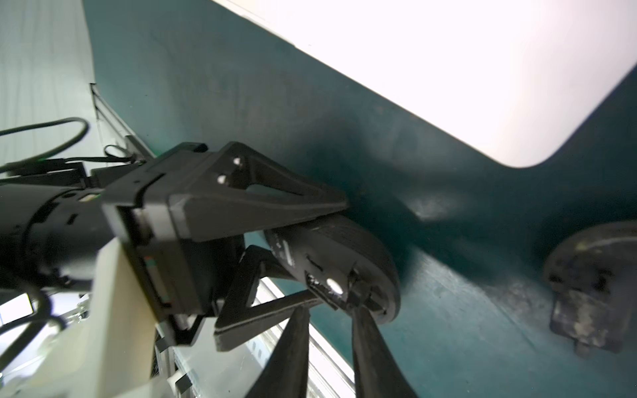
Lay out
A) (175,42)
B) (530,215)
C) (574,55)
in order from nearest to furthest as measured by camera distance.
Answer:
(574,55)
(530,215)
(175,42)

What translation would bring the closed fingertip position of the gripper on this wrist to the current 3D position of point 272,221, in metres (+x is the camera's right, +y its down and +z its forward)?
(-0.025, -0.039, 0.009)

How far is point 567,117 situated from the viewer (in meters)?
0.075

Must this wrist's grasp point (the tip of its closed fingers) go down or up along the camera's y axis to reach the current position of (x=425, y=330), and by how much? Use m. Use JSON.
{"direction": "down", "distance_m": 0.023}

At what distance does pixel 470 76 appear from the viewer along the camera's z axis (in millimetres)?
88

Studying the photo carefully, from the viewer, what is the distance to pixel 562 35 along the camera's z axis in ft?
0.232

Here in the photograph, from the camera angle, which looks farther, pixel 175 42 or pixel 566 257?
pixel 175 42

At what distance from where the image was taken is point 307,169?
6.17 inches

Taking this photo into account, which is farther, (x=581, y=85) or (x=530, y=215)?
(x=530, y=215)

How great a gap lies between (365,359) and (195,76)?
25.2 centimetres

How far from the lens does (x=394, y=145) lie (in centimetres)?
11.8

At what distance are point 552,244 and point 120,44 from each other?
0.493m

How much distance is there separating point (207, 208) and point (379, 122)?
0.093m

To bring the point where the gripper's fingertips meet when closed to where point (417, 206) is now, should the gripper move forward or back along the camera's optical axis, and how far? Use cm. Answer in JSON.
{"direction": "forward", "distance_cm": 2.2}

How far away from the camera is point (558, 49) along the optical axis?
0.236 feet

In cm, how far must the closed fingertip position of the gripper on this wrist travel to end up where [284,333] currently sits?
2.1

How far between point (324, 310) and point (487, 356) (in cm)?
10.5

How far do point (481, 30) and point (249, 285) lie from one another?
0.539 ft

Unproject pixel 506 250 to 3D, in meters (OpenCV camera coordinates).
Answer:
(0.080, 0.023, 0.098)

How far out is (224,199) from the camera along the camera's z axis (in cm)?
9.6

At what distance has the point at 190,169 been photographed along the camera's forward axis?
0.107m

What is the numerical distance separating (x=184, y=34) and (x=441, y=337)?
12.05 inches

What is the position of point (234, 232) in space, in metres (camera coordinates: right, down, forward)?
(-0.042, 0.016, 0.103)

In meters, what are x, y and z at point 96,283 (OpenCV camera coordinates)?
(-0.088, 0.032, 0.086)

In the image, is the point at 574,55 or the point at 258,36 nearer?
the point at 574,55

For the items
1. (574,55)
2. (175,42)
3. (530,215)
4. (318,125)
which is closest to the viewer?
(574,55)

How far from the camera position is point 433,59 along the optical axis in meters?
0.094
